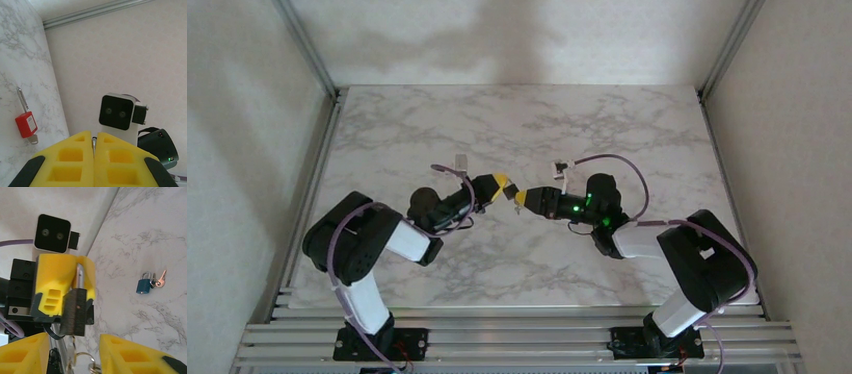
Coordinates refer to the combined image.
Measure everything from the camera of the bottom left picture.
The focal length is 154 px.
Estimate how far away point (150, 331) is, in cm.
23.2
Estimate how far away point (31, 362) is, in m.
0.06
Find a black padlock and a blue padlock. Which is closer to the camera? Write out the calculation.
Black padlock: pixel (74, 311), depth ≈ 9.0 cm
Blue padlock: pixel (142, 286), depth ≈ 26.9 cm
Comparison: 9.0 < 26.9
Closer to the camera: black padlock
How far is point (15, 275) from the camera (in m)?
0.17
